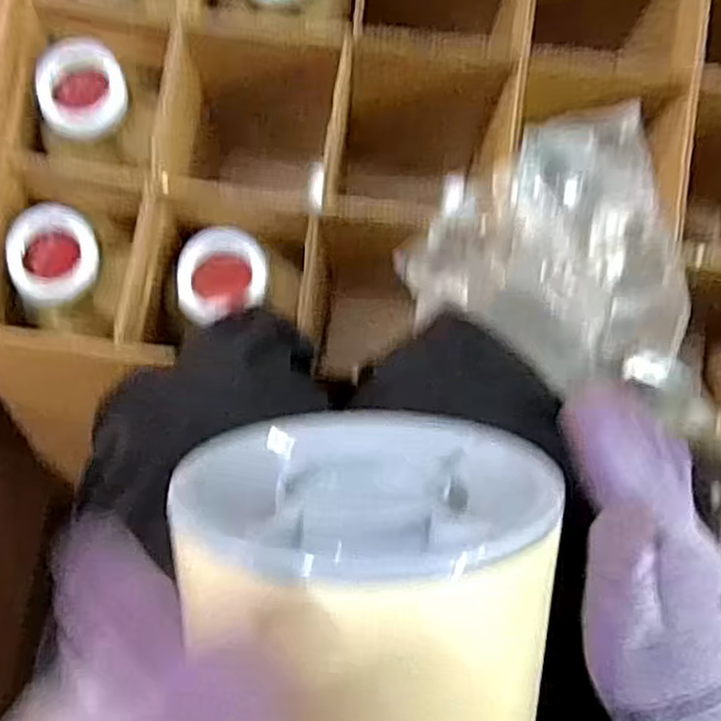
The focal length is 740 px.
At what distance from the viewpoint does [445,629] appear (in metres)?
0.230

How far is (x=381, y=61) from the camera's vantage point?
654 millimetres

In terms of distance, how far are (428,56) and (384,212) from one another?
222mm

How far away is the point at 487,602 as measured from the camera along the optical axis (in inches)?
9.28

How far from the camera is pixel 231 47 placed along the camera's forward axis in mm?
593

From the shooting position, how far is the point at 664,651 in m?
0.276

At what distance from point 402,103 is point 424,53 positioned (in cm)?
4.3

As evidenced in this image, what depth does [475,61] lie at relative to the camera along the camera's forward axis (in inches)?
25.15

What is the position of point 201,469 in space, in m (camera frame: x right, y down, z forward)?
(-0.062, 0.043, 0.278)

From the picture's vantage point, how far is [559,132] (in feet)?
1.438

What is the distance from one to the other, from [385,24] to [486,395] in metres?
0.420

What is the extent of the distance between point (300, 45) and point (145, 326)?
0.256 m

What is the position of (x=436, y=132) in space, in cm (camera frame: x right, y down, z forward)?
(6.4, -19.4, 67.0)

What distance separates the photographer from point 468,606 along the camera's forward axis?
0.231 metres

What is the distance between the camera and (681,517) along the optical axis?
12.00 inches

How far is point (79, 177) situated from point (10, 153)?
49 mm

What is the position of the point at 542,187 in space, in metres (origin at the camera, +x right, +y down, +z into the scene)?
(0.098, -0.092, 0.422)
